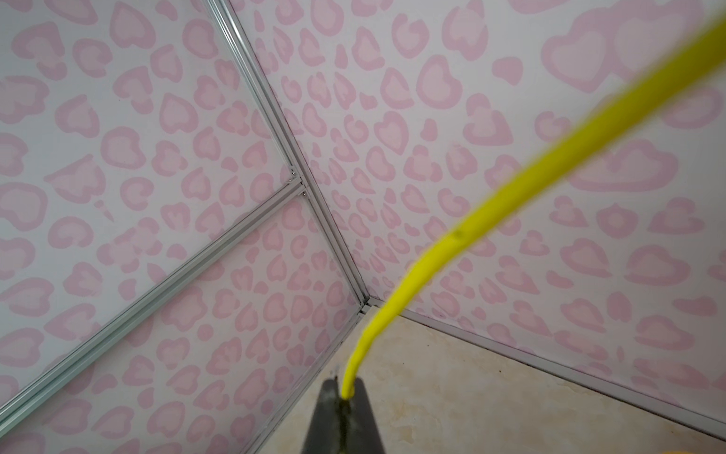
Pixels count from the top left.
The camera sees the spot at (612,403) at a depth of 21 inches.
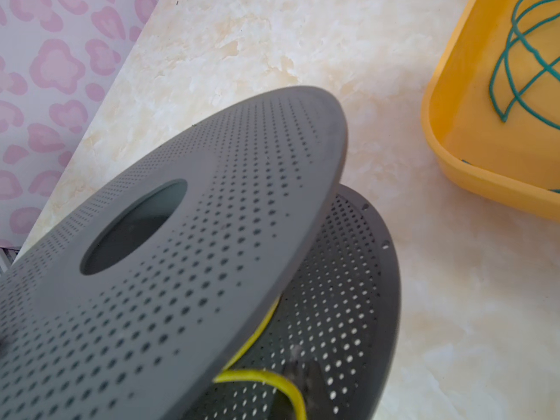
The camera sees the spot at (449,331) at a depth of 8 inches.
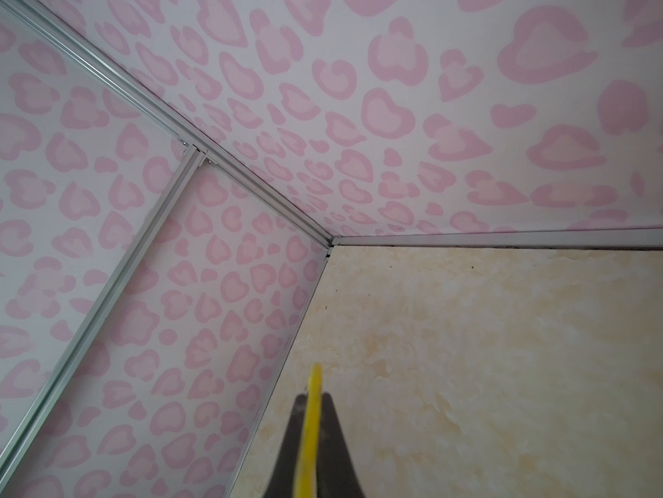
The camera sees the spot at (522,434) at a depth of 12 inches.
